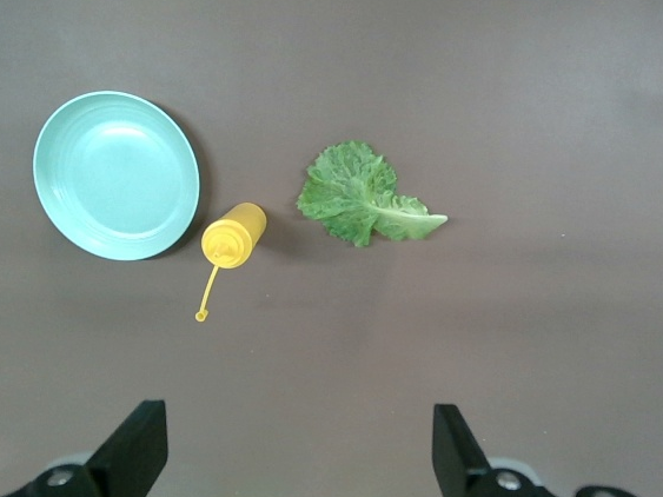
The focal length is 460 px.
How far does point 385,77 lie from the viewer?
52.8 centimetres

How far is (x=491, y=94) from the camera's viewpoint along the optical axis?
52.9cm

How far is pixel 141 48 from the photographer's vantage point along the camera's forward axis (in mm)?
526

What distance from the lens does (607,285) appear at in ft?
1.905

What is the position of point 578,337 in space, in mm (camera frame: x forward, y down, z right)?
(598, 118, 328)

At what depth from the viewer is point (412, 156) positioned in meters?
0.548

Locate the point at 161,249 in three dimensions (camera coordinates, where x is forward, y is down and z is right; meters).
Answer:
(0.557, 0.001, -0.207)

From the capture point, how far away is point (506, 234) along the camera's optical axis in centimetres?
56.8

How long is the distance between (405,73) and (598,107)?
0.232m

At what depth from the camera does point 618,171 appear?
1.793ft

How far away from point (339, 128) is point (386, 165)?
0.233ft

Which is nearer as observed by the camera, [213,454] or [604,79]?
[604,79]

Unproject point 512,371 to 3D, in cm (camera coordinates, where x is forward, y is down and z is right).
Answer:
(61.2, 16.6, 24.5)

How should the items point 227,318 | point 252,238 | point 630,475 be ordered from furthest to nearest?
point 630,475, point 227,318, point 252,238

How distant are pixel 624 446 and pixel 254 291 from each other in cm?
56.2

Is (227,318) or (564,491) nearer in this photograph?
(227,318)

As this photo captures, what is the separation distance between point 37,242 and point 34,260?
0.026m

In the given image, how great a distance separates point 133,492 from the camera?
12.6 centimetres

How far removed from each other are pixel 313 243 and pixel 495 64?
0.300 m

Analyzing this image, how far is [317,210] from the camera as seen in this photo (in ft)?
1.790

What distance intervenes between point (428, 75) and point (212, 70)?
0.823ft

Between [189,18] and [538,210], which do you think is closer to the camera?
[189,18]

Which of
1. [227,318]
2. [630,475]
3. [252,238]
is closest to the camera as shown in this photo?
[252,238]
